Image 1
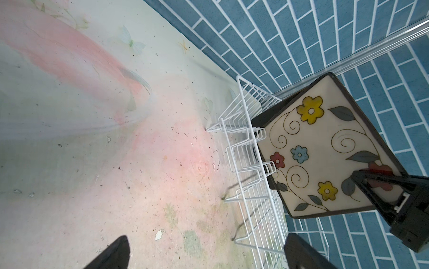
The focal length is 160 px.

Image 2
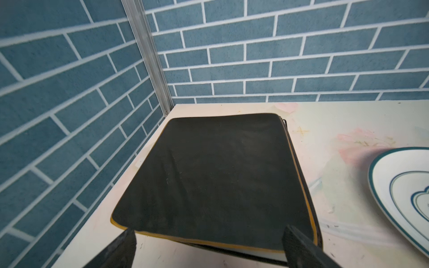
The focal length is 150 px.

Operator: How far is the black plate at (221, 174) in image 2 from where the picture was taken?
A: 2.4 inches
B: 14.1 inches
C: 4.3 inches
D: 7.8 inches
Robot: D
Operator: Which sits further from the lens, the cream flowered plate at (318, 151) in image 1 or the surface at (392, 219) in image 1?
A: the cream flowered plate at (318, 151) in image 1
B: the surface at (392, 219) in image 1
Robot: A
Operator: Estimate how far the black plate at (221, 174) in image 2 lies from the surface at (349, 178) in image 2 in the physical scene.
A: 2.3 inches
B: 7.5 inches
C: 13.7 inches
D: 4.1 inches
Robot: B
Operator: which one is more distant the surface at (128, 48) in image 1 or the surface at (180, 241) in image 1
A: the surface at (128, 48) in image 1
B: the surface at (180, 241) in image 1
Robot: A
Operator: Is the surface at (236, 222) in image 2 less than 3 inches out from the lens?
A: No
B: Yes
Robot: A
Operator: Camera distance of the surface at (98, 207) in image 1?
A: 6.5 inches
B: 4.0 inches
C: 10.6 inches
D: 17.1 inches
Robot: A
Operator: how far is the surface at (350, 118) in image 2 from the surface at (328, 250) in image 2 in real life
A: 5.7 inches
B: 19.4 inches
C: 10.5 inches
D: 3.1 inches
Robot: C
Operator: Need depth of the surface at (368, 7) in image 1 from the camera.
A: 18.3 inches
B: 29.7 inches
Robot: A
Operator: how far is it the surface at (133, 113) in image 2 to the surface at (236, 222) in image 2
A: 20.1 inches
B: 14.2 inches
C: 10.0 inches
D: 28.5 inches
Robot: B
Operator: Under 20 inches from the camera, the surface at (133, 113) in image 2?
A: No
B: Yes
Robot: B
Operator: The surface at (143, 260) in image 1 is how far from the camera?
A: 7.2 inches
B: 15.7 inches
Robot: A
